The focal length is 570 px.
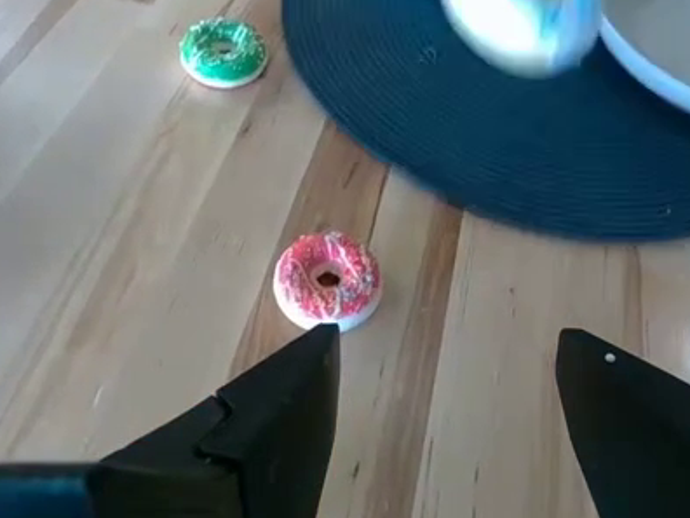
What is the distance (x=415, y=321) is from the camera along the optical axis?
0.27 meters

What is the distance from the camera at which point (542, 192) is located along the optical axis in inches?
12.10

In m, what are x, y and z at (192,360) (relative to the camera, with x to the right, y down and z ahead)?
(-0.065, 0.044, 0.252)

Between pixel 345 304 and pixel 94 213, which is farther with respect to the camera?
pixel 94 213

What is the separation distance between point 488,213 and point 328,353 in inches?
8.87

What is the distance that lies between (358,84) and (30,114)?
7.15 inches

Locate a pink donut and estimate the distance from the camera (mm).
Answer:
(326,279), 264 mm

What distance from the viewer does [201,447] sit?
0.06m

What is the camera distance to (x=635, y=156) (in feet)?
1.07

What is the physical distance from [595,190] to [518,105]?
2.97 inches

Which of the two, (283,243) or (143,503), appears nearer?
(143,503)

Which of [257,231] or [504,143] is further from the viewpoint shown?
[504,143]

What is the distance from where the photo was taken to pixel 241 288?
27.2 centimetres

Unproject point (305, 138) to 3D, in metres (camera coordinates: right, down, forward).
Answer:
(-0.021, -0.068, 0.326)

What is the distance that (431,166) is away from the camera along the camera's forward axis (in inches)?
12.38

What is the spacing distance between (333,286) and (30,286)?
0.14 meters

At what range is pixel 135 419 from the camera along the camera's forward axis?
238 mm

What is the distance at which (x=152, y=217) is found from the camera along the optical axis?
292 mm
